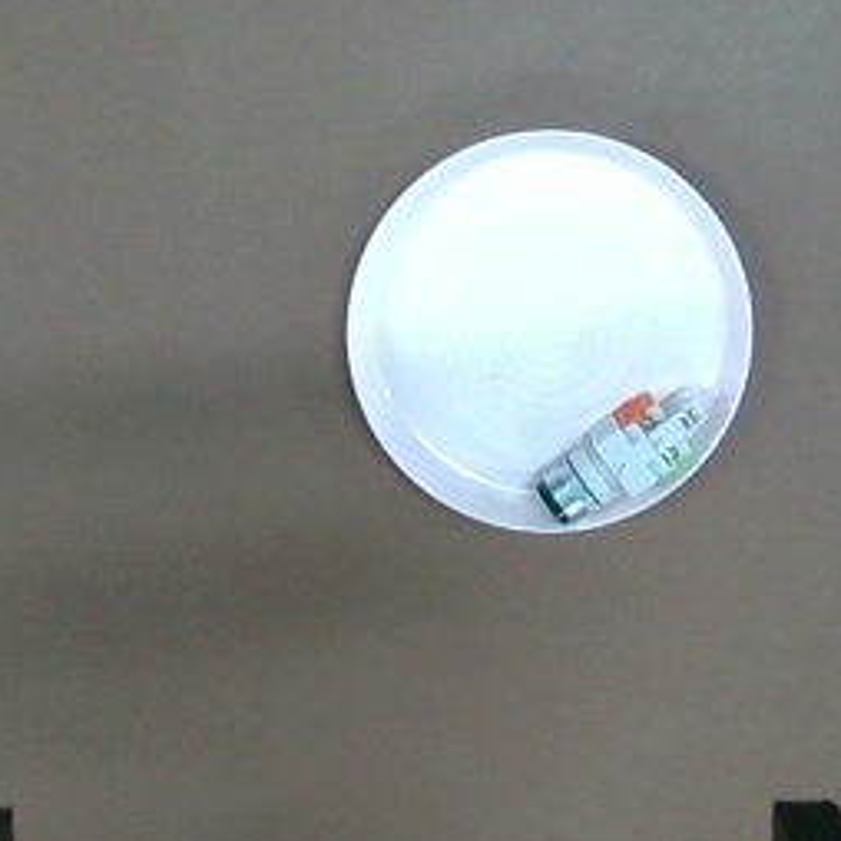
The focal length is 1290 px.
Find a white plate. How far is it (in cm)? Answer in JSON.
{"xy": [508, 309], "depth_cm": 59.7}
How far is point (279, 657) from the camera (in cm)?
62.8
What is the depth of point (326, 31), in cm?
58.2
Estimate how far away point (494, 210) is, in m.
0.590
